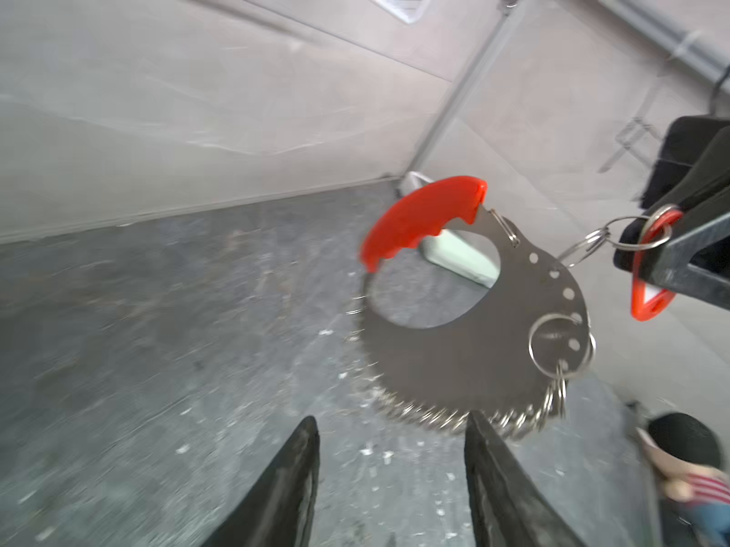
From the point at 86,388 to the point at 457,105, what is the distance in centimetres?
74.1

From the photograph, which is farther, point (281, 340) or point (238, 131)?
point (238, 131)

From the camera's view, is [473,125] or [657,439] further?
[473,125]

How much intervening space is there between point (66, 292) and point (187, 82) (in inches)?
8.17

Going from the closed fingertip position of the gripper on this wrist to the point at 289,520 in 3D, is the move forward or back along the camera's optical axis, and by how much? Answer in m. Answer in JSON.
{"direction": "back", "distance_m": 0.021}

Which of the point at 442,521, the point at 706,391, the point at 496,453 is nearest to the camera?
the point at 496,453

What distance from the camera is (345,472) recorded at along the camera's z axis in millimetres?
299

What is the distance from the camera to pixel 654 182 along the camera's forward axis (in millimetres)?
148

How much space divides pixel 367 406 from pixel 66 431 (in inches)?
9.41

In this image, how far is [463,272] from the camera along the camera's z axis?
1.941 feet

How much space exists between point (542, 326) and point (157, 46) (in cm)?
35.9

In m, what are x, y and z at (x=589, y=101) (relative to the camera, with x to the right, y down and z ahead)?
(0.432, -0.309, 0.536)

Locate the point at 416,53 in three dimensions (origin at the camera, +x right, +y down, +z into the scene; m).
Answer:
(0.088, -0.346, 0.493)

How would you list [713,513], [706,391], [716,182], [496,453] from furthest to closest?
[706,391]
[713,513]
[716,182]
[496,453]

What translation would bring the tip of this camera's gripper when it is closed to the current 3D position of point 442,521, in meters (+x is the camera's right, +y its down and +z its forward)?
(0.071, 0.185, 0.215)

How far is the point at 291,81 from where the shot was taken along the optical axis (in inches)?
15.03

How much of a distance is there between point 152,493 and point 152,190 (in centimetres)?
28.1

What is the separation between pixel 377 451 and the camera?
323 mm

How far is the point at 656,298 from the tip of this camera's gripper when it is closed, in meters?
0.114

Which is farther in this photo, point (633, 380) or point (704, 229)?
point (633, 380)

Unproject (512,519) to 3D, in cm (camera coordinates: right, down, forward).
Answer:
(2.9, 4.5, 5.9)

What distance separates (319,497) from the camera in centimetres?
27.9

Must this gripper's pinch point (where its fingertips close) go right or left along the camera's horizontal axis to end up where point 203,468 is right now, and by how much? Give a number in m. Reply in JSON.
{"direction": "left", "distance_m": 0.132}

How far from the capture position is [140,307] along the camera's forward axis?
0.307 meters

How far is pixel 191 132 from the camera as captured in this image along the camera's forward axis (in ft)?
1.144

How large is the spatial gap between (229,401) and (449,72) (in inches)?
25.64

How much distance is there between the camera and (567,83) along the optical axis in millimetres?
549
